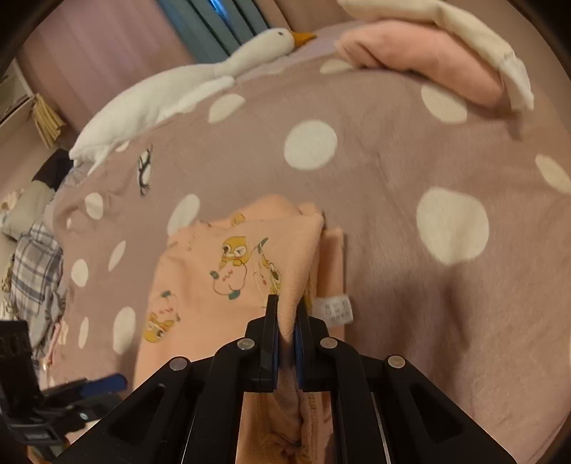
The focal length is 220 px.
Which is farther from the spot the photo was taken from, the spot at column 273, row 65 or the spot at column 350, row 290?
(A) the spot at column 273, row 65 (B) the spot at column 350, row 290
(A) the spot at column 273, row 65
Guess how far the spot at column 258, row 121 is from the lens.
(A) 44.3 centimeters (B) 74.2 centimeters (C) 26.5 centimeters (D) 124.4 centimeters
(C) 26.5 centimeters
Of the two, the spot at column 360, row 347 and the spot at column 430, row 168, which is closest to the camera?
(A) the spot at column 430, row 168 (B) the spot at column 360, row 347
(B) the spot at column 360, row 347
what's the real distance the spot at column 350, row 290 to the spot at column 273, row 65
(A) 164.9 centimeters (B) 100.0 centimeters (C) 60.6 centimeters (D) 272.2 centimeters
(C) 60.6 centimeters
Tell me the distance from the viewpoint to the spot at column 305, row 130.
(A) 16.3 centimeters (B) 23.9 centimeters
(B) 23.9 centimeters
